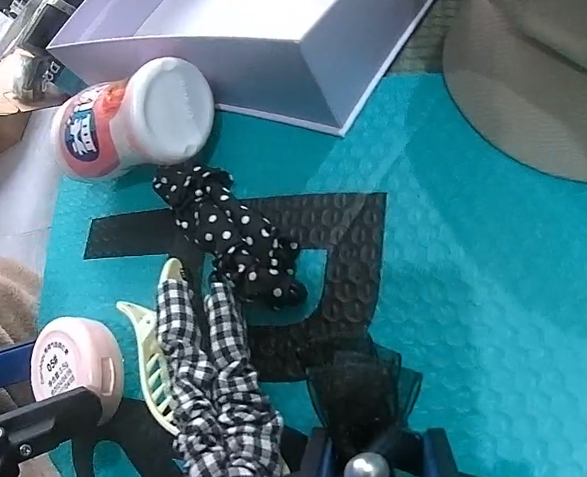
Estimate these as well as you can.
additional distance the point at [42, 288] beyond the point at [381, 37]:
8.3 centimetres.
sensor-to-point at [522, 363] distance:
12.6 centimetres.
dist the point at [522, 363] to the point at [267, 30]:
22.3 centimetres.
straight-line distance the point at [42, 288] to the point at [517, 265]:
27.5 centimetres.
